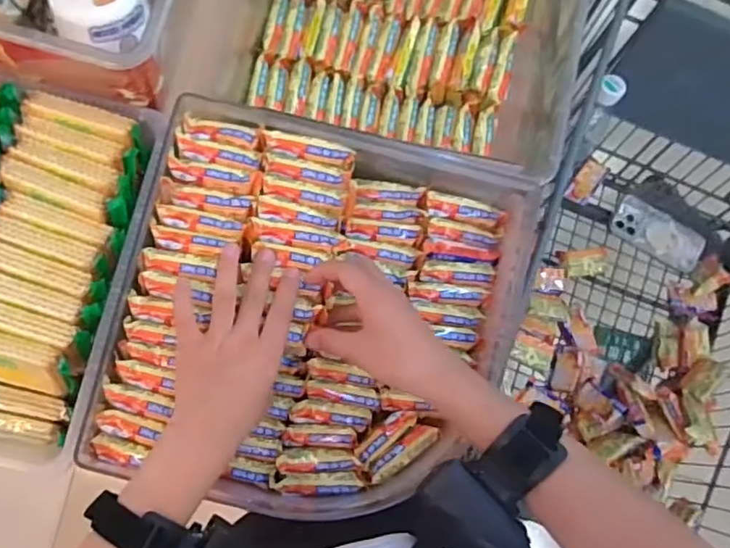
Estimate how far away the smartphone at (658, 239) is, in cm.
90.3
